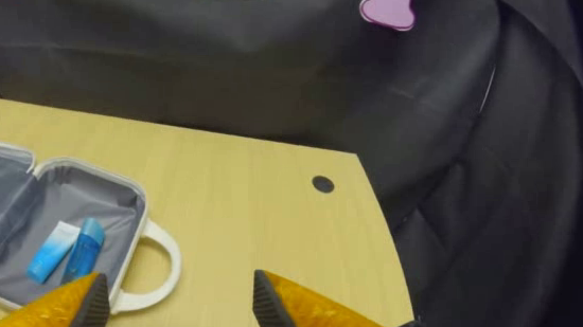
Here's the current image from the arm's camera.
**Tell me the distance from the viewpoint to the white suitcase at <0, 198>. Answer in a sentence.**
Seen from the camera, the white suitcase at <0, 198> lies at a depth of 37.9 cm.

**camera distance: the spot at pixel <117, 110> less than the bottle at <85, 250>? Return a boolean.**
False

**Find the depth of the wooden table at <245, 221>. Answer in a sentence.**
The photo places the wooden table at <245, 221> at a depth of 57.9 cm.

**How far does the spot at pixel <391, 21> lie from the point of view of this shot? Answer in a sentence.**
The scene depth at the spot at pixel <391, 21> is 67.0 cm.

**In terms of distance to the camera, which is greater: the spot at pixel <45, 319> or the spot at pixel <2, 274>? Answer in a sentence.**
When the spot at pixel <45, 319> and the spot at pixel <2, 274> are compared by camera distance, the farther is the spot at pixel <2, 274>.

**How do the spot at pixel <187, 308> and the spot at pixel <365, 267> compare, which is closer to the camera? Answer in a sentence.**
Between the spot at pixel <365, 267> and the spot at pixel <187, 308>, the nearer to the camera turns out to be the spot at pixel <187, 308>.

